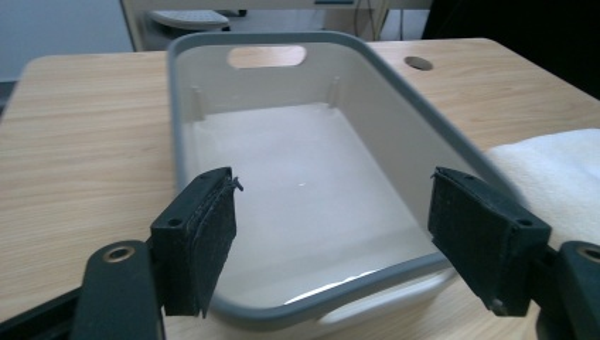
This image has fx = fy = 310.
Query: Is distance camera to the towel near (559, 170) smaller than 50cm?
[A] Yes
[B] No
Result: A
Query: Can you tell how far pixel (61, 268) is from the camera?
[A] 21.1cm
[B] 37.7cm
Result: A
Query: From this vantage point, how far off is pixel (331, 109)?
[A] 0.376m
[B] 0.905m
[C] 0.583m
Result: A
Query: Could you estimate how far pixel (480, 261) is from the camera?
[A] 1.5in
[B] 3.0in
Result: B
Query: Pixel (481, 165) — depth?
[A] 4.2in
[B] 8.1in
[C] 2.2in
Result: B
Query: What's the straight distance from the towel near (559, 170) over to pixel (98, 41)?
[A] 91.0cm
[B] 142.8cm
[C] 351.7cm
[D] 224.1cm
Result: B
